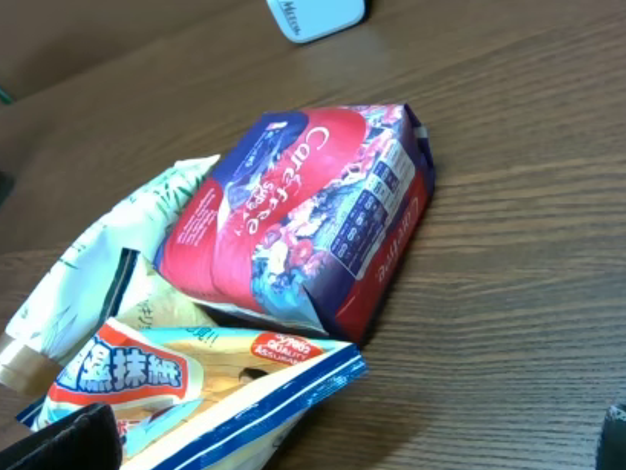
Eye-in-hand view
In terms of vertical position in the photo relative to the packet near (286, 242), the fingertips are further down.
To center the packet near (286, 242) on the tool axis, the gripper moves 3.3cm left and 2.3cm down.
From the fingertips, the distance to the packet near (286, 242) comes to 14.7cm.
